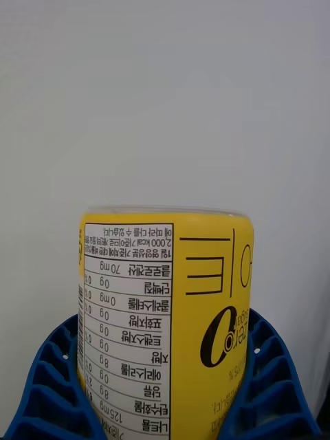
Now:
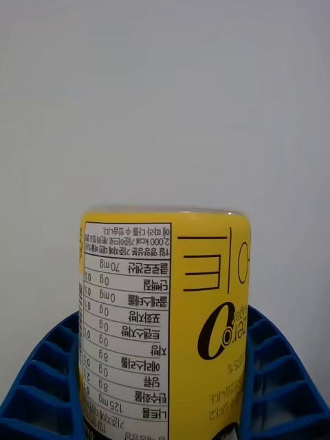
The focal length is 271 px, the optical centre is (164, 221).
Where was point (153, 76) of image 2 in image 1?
[167, 48]
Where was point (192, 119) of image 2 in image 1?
[205, 99]
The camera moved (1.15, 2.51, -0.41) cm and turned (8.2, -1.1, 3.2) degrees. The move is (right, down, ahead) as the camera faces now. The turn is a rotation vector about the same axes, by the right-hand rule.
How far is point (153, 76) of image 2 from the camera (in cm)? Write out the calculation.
Match in image 1: (167, 48)
Lens distortion: small
With the camera's turn undone = (167, 48) rotated by (-8.2, 1.1, -3.2) degrees = (164, 98)
Shift in y = 98 − 76 = 22 px
Pixels from centre = 98 − 221 = -123 px
Depth = (focal length × move down − pixels from centre × move ahead) / shift = (271 × 2.51 − (-123) × (-0.41)) / 22 = (680.21 − 50.43) / 22 = 629.78 / 22 = 28.6 cm
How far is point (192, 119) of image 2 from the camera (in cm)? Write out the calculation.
Match in image 1: (205, 99)
Lens distortion: small
With the camera's turn undone = (205, 99) rotated by (-8.2, 1.1, -3.2) degrees = (203, 141)
Shift in y = 141 − 119 = 22 px
Pixels from centre = 141 − 221 = -80 px
Depth = (focal length × move down − pixels from centre × move ahead) / shift = (271 × 2.51 − (-80) × (-0.41)) / 22 = (680.21 − 32.8) / 22 = 647.41 / 22 = 29.4 cm
